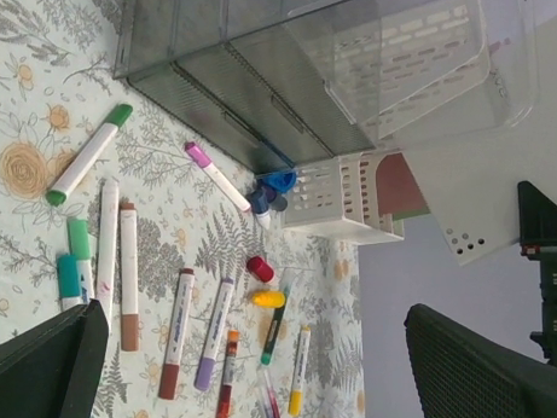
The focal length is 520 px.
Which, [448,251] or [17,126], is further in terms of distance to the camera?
[448,251]

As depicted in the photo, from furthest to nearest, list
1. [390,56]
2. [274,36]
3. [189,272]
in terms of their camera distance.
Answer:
[189,272] → [390,56] → [274,36]

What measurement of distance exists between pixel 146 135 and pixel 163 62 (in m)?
0.079

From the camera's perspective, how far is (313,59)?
0.424 metres

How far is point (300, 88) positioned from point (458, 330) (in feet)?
1.229

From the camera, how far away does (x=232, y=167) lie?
0.614 metres

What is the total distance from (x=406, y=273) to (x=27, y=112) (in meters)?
0.784

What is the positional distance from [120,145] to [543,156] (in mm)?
525

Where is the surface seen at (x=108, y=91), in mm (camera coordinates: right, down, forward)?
(-145, -99, 442)

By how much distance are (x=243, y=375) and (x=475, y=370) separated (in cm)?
50.4

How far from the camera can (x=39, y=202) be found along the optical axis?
0.361m

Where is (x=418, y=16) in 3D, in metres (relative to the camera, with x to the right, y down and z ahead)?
(0.098, -0.135, 0.377)

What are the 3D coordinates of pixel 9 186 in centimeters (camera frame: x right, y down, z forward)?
(-18.1, -1.5, 34.2)

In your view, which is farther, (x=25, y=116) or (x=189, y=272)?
(x=189, y=272)

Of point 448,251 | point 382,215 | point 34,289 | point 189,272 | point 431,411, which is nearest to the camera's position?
point 431,411

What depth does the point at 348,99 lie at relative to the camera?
0.485 metres

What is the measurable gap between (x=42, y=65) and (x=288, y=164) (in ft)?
1.015

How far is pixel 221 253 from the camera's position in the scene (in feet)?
1.858

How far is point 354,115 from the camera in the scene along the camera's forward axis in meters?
0.511

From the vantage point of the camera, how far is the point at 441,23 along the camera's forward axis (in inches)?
15.26

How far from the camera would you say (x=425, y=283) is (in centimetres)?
98.6

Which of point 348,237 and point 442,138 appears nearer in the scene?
point 442,138

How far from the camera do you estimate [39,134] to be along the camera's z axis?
37.1 cm
